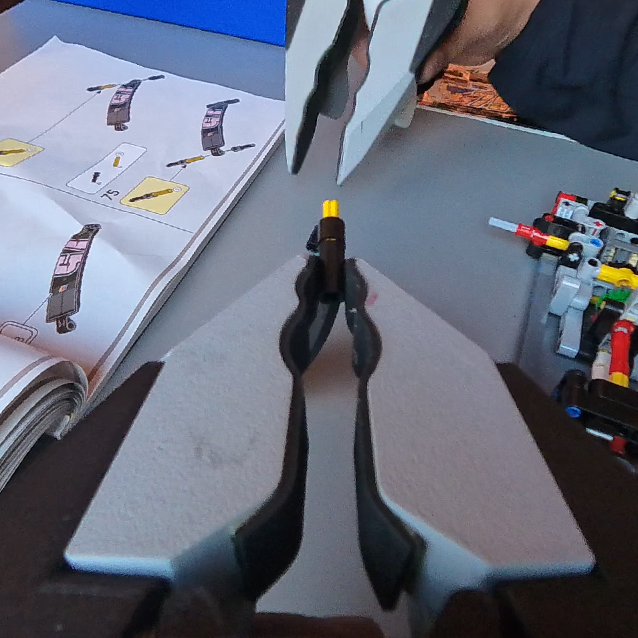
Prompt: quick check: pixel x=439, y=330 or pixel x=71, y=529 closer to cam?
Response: pixel x=71, y=529

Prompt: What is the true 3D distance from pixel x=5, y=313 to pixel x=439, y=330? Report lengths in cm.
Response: 20.7cm

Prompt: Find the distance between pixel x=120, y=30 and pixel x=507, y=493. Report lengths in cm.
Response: 48.1cm

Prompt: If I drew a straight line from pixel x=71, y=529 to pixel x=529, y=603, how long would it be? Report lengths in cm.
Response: 5.6cm

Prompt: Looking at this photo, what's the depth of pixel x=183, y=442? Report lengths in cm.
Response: 8.0cm

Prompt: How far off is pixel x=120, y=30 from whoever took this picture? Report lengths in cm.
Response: 43.6cm

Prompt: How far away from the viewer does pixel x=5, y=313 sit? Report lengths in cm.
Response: 23.7cm

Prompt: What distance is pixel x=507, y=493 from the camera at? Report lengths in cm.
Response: 7.2cm

